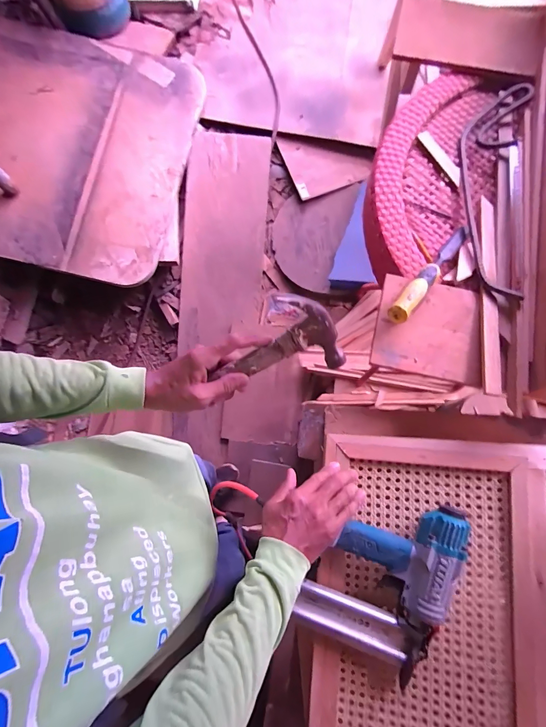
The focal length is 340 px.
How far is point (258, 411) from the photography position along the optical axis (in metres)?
1.375

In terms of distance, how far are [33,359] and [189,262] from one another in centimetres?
106.1

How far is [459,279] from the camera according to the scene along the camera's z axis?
1.767ft

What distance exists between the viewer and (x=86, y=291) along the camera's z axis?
138.1cm

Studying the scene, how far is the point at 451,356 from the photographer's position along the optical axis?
1.649 ft

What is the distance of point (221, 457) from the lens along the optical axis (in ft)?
4.435

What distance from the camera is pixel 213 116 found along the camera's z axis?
1.405 meters

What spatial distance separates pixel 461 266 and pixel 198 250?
3.517 feet

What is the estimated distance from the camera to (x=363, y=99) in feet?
4.509

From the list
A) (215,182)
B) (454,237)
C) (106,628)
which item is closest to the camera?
(106,628)

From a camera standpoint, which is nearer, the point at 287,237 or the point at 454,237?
the point at 454,237

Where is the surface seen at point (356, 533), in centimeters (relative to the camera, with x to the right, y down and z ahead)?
(11.9, 24.3, 45.7)

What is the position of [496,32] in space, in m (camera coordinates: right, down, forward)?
(0.424, -0.616, 0.707)

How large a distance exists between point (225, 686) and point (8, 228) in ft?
4.924

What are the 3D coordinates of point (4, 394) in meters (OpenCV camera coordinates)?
(-0.295, 0.038, 0.384)

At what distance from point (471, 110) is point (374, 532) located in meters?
0.759

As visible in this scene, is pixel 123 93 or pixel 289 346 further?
pixel 123 93

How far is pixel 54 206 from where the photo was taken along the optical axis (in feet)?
4.130

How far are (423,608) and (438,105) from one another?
825 mm

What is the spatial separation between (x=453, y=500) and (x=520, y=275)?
0.348 m

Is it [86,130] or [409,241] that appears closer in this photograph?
[409,241]

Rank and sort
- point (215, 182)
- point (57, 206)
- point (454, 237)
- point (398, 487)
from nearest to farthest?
1. point (398, 487)
2. point (454, 237)
3. point (57, 206)
4. point (215, 182)

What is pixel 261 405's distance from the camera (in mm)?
1375
